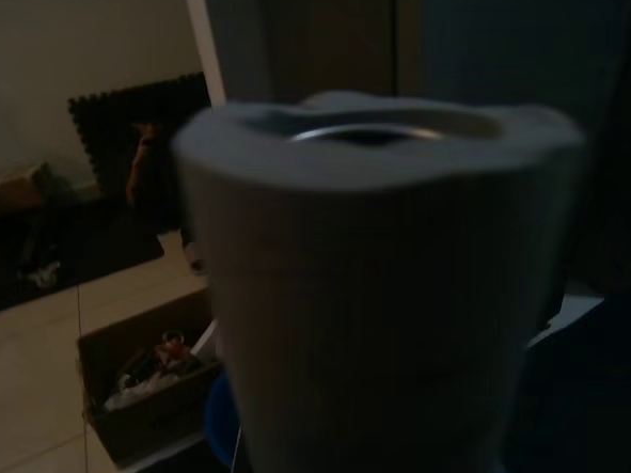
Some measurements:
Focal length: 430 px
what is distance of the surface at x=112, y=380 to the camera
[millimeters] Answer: 1096 millimetres
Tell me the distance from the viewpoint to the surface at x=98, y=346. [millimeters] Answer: 1083 millimetres
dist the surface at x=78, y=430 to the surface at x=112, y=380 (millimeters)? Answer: 129 millimetres
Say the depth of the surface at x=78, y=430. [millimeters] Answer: 1021 millimetres
